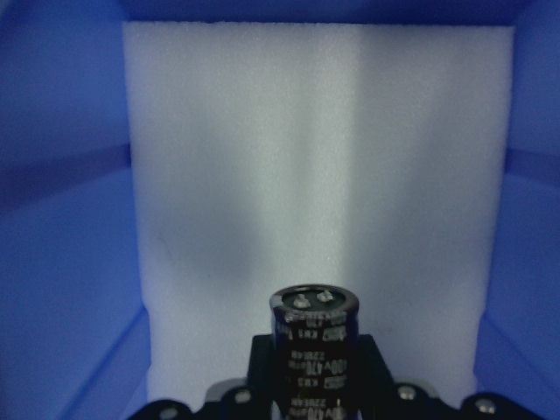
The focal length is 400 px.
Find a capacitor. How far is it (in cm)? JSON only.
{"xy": [315, 337], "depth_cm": 12.5}
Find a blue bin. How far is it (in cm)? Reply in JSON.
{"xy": [62, 262], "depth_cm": 15.2}
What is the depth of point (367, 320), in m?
0.221
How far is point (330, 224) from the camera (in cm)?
21.0
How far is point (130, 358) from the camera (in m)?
0.206
